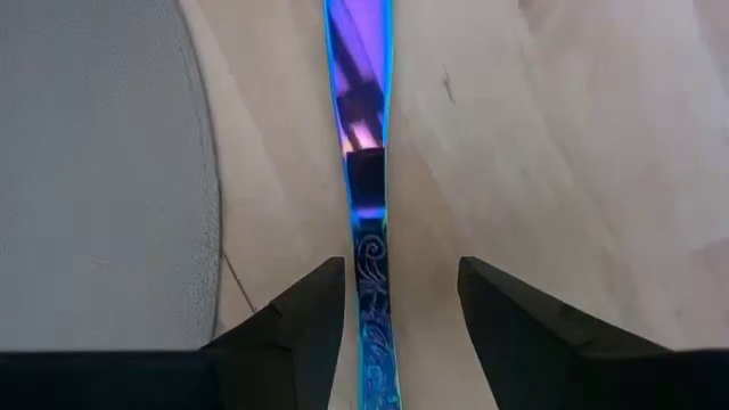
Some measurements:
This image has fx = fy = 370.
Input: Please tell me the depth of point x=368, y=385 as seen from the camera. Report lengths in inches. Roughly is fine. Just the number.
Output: 5
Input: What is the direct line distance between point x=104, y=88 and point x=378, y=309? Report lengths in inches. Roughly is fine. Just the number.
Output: 4
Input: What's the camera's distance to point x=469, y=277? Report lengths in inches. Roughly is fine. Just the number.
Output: 4
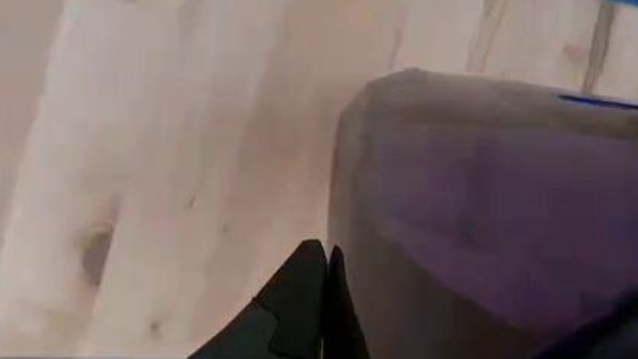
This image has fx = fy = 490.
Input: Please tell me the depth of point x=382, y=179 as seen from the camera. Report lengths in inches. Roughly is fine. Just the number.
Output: 9
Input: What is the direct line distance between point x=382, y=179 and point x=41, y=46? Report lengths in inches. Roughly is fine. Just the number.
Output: 6
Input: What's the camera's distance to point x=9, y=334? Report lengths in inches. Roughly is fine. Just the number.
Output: 8
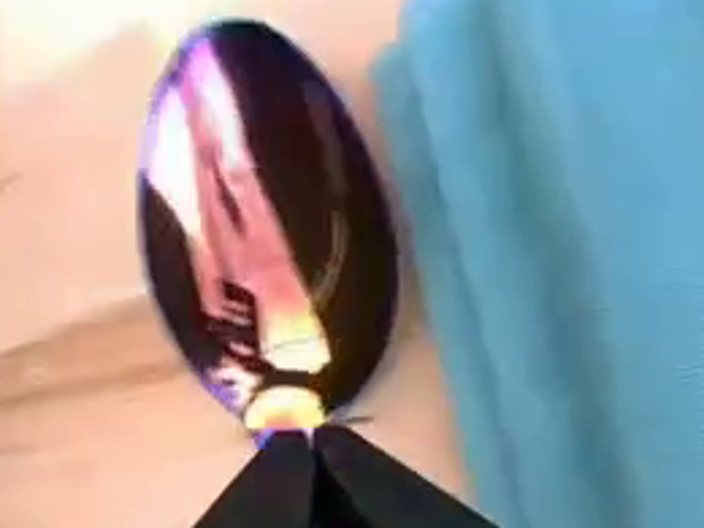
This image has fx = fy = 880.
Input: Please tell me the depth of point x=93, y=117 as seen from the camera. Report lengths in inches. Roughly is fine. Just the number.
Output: 7
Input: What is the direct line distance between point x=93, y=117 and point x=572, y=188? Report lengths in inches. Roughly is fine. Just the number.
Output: 4
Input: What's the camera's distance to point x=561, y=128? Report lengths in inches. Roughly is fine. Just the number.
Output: 5
